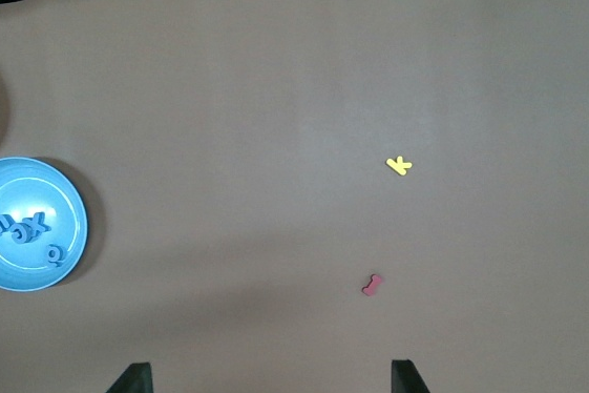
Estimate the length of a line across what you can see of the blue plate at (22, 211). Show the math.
True span ≈ 19.6 cm
Edge pixels: (24, 158), (24, 290)
Span in pixels = 290 - 158 = 132 px
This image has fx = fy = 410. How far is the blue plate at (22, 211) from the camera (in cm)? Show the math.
Depth = focal length × true span / span in pixels = 410 × 19.6 / 132 = 60.9 cm
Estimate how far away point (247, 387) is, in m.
0.63
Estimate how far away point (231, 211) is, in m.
0.61
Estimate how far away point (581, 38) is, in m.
0.58
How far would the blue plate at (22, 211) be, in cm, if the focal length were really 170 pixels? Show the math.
Depth = focal length × true span / span in pixels = 170 × 19.6 / 132 = 25.2 cm
